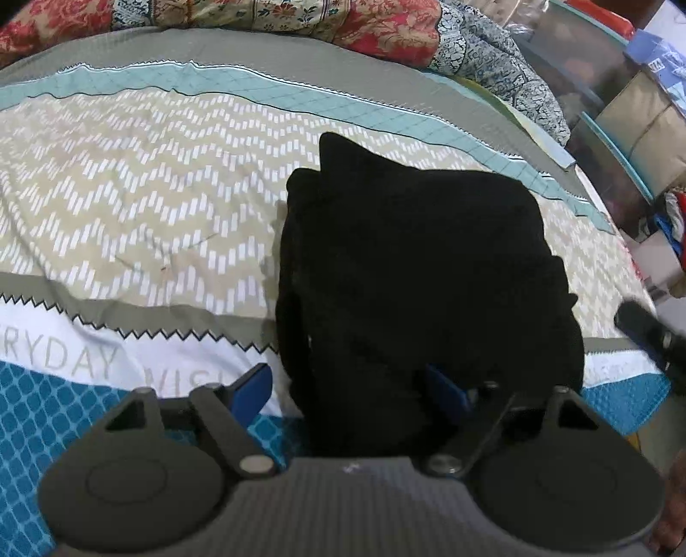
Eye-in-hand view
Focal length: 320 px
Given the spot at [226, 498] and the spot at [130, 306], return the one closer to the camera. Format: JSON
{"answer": "spot at [226, 498]"}
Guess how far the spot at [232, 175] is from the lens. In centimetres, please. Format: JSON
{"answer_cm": 22.7}
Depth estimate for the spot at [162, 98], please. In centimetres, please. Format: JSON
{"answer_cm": 24.4}
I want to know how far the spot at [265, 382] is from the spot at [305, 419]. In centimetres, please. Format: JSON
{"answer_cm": 4.5}
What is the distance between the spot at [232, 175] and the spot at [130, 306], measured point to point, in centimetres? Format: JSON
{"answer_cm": 13.1}
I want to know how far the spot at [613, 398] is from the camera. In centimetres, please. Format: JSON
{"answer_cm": 25.7}
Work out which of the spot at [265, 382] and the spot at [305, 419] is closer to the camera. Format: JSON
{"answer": "spot at [265, 382]"}
